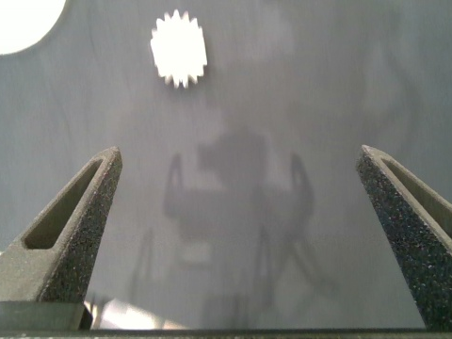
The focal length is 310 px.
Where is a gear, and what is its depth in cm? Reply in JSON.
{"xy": [176, 41], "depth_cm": 25.7}
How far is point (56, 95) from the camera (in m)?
0.275
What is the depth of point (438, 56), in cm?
24.5
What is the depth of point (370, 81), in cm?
25.2
